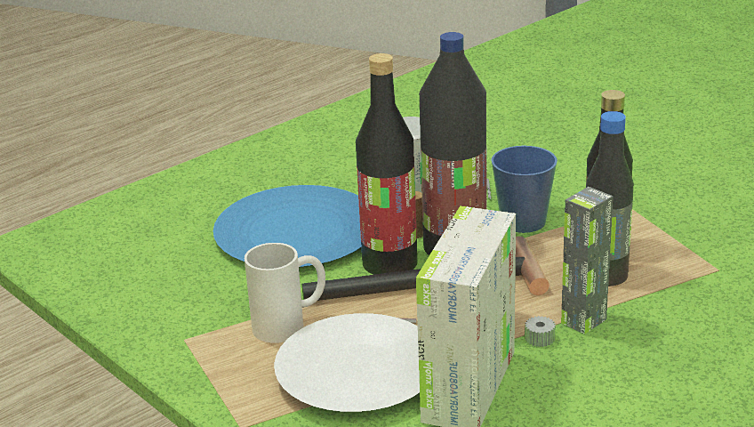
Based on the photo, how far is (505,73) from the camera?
2315 millimetres

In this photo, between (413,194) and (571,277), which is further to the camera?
(413,194)

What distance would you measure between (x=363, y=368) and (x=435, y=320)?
19.6 cm

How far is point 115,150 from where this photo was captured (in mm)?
3844

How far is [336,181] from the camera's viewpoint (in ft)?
6.492

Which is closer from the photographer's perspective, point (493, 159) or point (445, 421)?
point (445, 421)

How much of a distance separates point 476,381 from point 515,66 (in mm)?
1056

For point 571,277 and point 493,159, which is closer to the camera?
point 571,277

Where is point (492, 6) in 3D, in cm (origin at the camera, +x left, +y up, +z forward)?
(-37.4, 67.1, 417.1)

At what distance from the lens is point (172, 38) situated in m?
4.630

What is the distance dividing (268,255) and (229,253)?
173 mm

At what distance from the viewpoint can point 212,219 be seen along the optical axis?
6.201 ft

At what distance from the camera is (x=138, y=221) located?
1.893 m

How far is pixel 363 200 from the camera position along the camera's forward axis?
5.547 ft

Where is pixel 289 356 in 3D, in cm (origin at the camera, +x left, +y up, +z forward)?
(10.6, -17.2, 155.0)

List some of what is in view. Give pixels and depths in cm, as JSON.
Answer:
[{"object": "box", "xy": [466, 317], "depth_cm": 136.0}]

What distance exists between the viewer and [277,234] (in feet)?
6.020

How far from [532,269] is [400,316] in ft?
0.608
